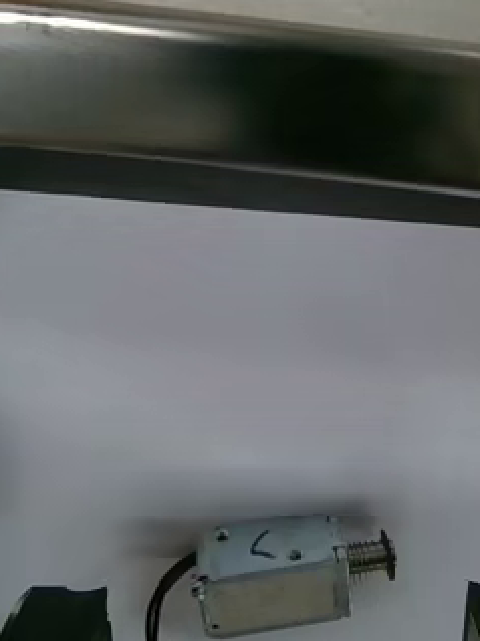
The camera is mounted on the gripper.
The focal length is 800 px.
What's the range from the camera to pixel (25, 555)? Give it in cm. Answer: about 12.2 cm
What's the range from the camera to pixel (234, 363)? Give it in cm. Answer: about 10.6 cm
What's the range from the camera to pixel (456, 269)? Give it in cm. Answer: about 9.9 cm
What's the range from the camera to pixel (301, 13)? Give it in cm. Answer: about 8.9 cm
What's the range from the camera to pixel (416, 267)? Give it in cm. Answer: about 9.9 cm
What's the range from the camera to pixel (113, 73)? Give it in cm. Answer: about 6.4 cm
